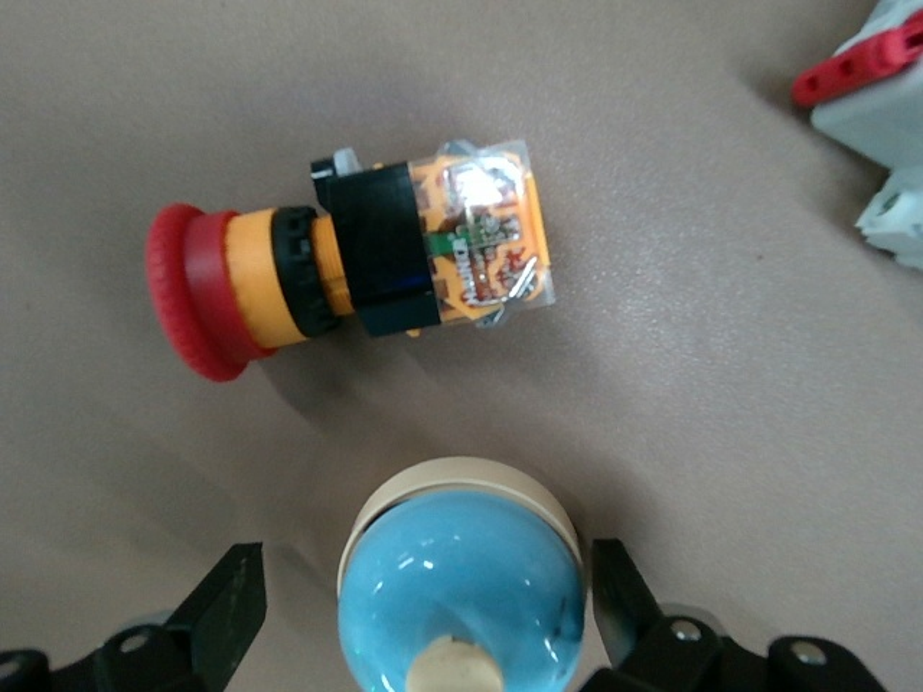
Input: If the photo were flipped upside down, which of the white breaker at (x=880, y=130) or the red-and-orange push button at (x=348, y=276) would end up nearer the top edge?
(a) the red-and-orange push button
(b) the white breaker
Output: (a) the red-and-orange push button
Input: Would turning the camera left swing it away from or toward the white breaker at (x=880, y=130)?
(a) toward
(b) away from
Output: (b) away from
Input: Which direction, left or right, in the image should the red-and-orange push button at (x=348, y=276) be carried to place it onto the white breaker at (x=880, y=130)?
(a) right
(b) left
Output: (a) right
